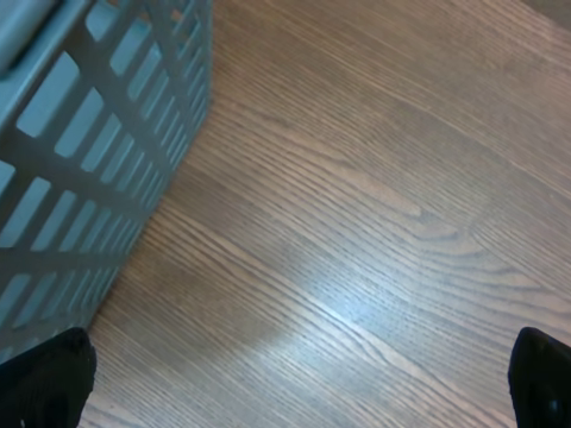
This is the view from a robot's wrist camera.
Q: To center the gripper on the grey slatted basket at (63, 167), go left or right?
A. right
B. left
A: B
Q: From the gripper's perspective, how far above or below its aim is the grey slatted basket at (63, 167)?
A. 3 cm up
B. 3 cm down
A: A
Q: From the fingertips, how far forward (along the gripper axis) is the grey slatted basket at (63, 167)?
A. 6 cm
B. 11 cm
C. 23 cm
A: A
